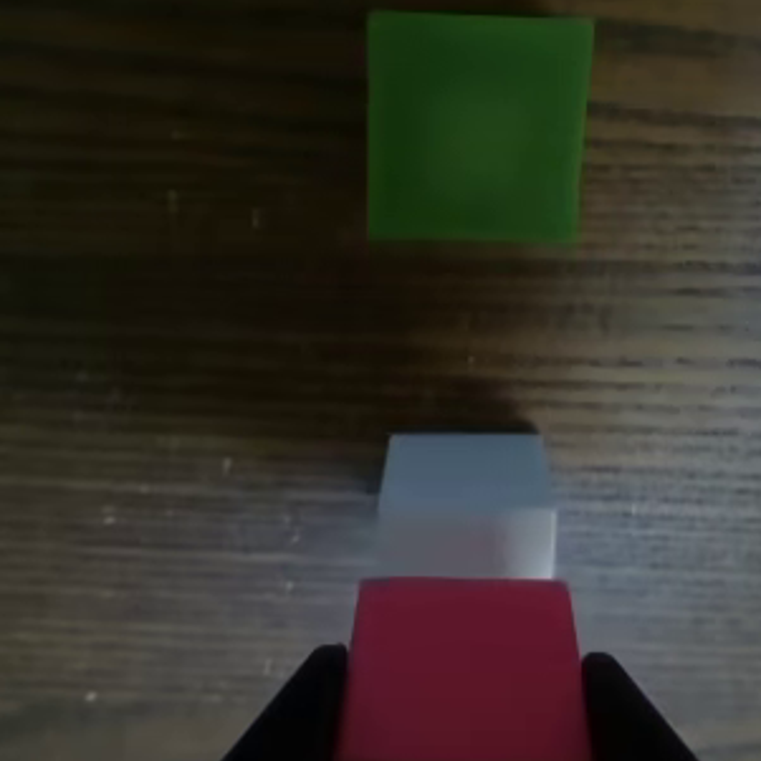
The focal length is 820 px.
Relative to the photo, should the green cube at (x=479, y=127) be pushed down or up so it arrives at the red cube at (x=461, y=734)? down
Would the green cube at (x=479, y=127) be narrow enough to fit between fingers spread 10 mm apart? nope
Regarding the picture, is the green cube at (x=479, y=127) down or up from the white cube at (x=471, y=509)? up
